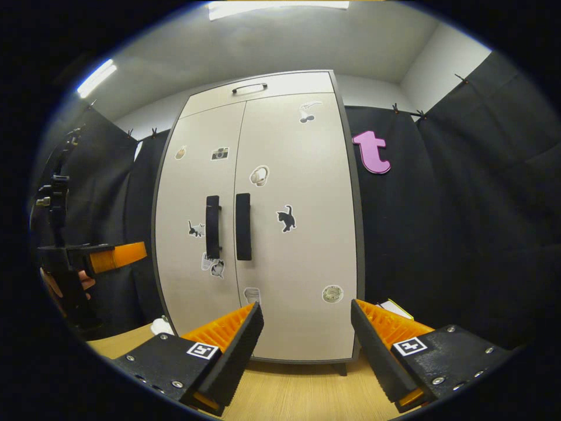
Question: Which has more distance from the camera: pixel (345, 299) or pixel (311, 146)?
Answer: pixel (311, 146)

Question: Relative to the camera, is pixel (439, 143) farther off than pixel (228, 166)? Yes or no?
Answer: Yes.

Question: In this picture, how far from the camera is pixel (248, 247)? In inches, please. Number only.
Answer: 13.9

